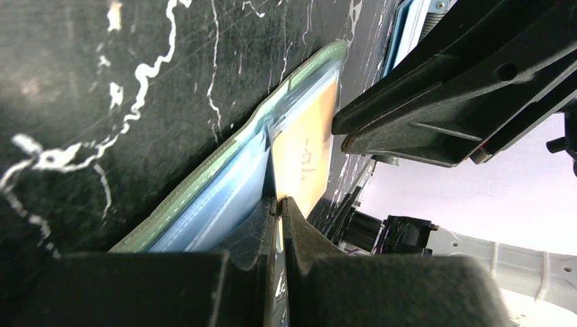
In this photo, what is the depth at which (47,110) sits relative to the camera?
0.049 meters

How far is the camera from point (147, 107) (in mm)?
67

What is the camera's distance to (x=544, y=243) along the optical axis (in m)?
0.645

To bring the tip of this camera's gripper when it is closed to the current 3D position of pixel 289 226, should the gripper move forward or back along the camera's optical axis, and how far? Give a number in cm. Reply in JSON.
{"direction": "back", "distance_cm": 4.9}

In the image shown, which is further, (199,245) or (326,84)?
(326,84)

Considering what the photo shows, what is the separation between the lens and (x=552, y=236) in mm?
635

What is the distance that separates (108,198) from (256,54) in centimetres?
6.4

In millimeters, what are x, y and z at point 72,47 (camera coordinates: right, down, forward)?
(-36, -20, 49)

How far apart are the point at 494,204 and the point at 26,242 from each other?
2.678ft

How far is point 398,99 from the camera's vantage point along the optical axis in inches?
6.30

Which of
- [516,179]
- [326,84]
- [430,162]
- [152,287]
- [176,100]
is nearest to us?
[152,287]

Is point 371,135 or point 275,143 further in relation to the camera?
point 371,135

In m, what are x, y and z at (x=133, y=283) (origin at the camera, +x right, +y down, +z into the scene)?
(-0.016, 0.013, 0.032)

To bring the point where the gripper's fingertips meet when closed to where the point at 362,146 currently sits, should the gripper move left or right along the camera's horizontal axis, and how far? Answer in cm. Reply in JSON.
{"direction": "right", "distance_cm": 4.4}

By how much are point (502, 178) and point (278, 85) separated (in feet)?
2.341

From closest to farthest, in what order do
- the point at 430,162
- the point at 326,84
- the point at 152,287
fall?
1. the point at 152,287
2. the point at 326,84
3. the point at 430,162

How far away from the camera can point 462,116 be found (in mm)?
165

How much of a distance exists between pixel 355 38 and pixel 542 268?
387 mm

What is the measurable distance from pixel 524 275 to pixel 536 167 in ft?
1.152

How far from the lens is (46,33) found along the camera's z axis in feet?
0.149

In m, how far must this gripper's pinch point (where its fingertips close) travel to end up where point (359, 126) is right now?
0.062

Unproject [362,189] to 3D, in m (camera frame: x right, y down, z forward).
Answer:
(0.174, 0.051, 0.648)

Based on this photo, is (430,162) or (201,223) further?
(430,162)

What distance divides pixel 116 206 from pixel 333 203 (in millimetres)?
316

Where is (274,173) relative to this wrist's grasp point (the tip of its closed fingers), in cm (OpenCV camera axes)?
(-0.1, -1.5, -2.3)

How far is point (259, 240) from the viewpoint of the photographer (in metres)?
0.088

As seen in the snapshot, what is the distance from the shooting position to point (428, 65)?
15.2 centimetres
